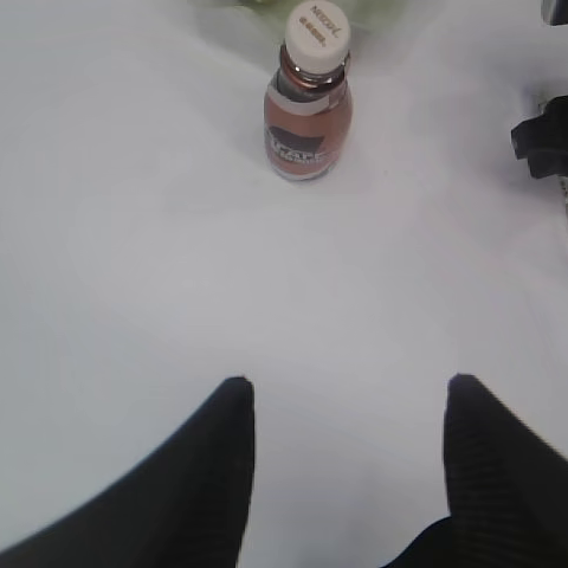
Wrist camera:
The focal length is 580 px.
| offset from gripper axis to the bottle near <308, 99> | 0.02 m left, 0.04 m up |
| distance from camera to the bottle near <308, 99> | 0.32 m |
